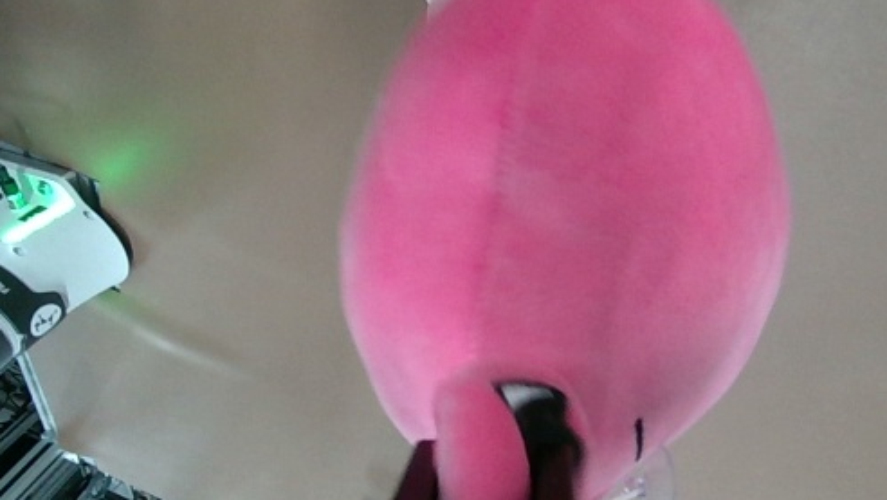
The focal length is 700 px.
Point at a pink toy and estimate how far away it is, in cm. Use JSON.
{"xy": [568, 219], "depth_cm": 17.7}
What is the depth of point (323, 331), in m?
0.79
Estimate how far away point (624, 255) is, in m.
0.18
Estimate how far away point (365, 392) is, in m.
0.85
